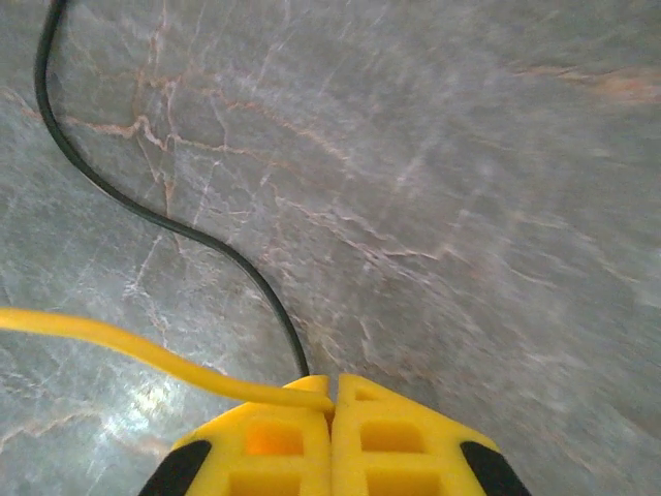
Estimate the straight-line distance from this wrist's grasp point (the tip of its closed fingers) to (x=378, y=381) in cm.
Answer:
3.3

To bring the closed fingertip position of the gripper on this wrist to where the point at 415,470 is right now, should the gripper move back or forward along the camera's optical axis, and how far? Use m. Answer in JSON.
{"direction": "back", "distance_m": 0.036}

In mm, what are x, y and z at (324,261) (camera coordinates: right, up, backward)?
(-3, -5, -125)

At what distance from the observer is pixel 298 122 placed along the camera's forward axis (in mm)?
128

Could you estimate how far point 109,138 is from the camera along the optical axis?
13.2cm

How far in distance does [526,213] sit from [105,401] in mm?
144

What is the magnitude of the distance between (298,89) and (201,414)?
10.7 cm

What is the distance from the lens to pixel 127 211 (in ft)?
0.429

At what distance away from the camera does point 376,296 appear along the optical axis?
0.124 metres

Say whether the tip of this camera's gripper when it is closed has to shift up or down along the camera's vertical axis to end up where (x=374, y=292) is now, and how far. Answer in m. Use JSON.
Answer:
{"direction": "up", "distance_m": 0.020}

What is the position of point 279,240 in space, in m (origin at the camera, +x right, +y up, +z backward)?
(-0.017, 0.001, -0.127)

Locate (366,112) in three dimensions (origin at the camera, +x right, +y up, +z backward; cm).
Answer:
(1.0, 4.2, -12.6)

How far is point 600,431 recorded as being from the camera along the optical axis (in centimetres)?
11.7

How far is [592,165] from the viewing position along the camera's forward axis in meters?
0.121

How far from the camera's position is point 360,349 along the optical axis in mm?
123

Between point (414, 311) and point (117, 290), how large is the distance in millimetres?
95

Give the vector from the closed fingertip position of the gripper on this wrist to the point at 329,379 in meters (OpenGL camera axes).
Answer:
(-0.002, -0.006, -0.030)

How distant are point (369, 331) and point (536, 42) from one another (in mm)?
103

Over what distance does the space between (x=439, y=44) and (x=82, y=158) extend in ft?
0.398

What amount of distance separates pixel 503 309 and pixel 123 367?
4.74 inches

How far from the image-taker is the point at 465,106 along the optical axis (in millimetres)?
124

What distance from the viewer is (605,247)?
119mm
